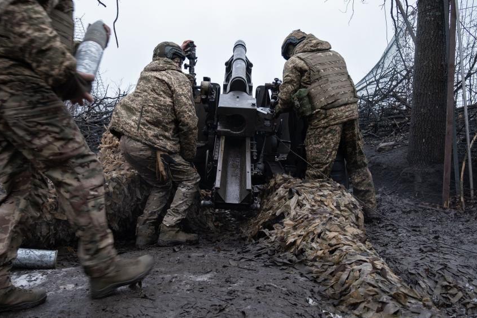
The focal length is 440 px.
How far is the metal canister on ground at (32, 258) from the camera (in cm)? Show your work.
Edge pixels: (15, 258), (56, 260)
Physical size ≈ 33.6 cm
Size in the image = √((56 − 15)² + (260 − 258)²) = 41 px
Depth = focal length × physical size ÷ size in the image = 440 × 33.6 ÷ 41 = 360.6 cm
